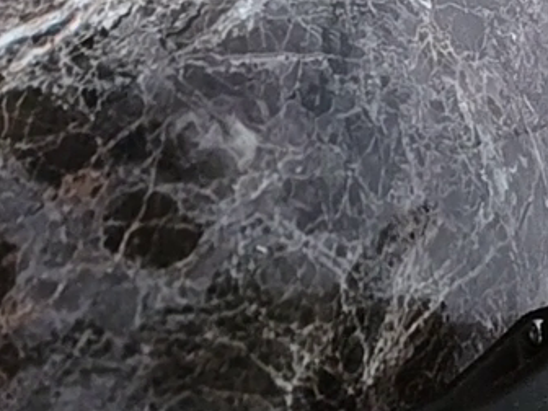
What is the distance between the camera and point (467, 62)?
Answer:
188 millimeters
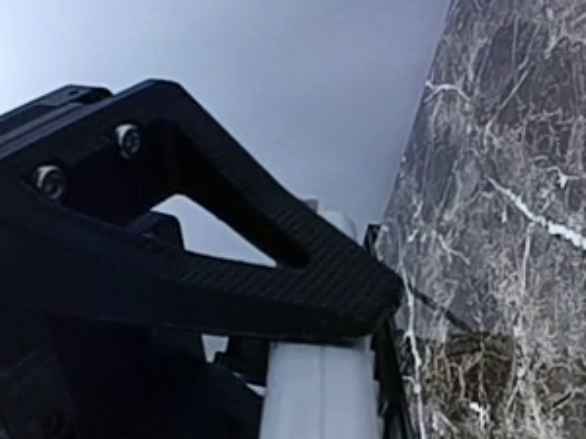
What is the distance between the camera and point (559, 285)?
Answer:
300 millimeters
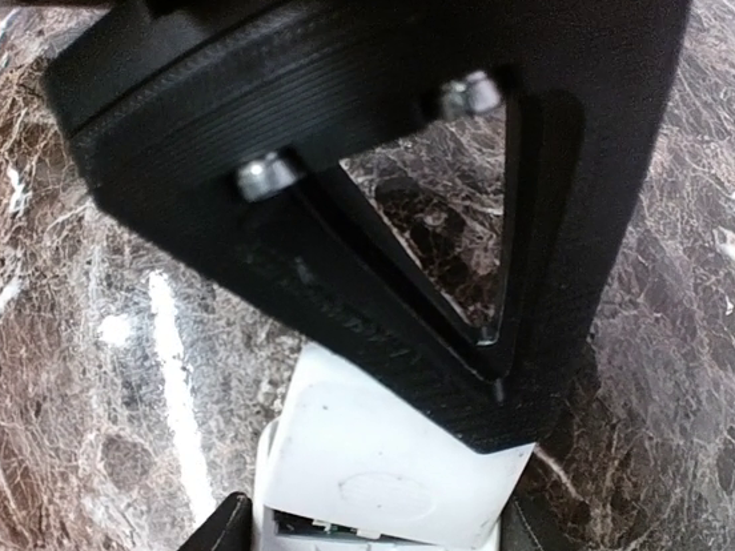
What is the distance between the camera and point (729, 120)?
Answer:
140 millimeters
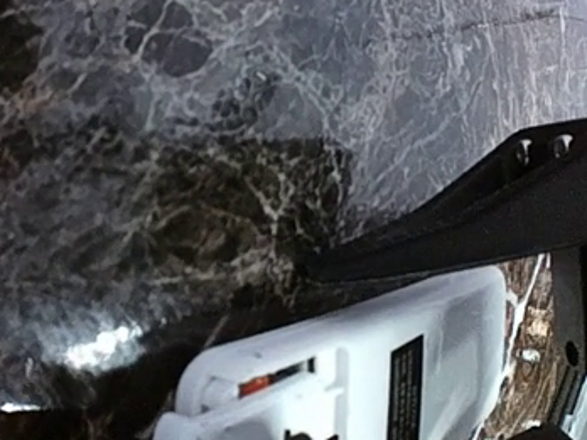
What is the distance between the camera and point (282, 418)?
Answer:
101 millimeters
